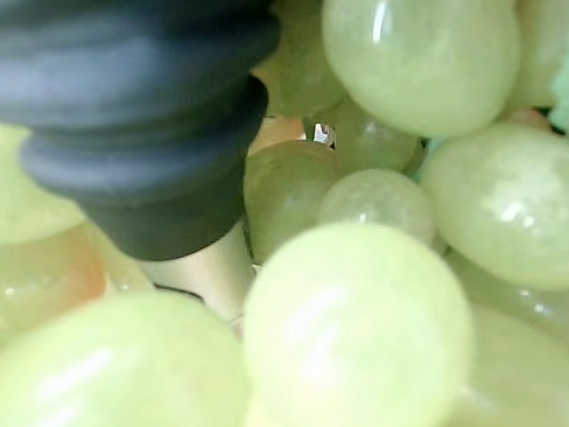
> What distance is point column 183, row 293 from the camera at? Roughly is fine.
9 cm.
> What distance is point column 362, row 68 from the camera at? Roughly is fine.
6 cm.
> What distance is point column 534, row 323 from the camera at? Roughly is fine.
7 cm.
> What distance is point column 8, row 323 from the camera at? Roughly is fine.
9 cm.
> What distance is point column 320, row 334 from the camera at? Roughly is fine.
5 cm.
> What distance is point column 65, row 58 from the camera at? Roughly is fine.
5 cm.
